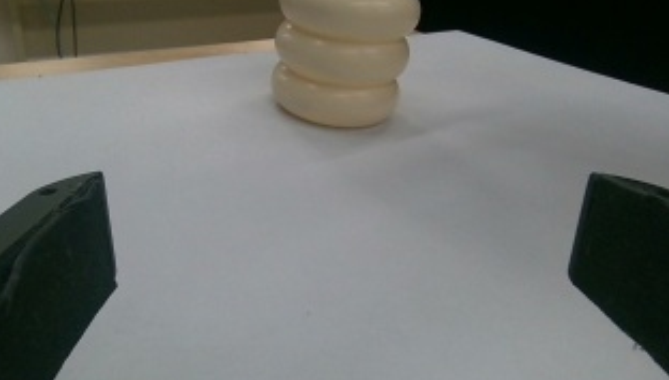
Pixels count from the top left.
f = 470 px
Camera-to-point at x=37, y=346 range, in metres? 0.063 m
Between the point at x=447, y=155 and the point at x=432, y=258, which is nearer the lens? the point at x=432, y=258
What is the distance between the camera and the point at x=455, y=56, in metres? 0.589 m
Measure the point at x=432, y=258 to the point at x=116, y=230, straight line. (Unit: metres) 0.156 m
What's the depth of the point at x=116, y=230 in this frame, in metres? 0.216 m
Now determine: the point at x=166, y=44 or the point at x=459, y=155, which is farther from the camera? the point at x=166, y=44
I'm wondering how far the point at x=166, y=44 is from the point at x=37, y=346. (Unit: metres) 1.707 m
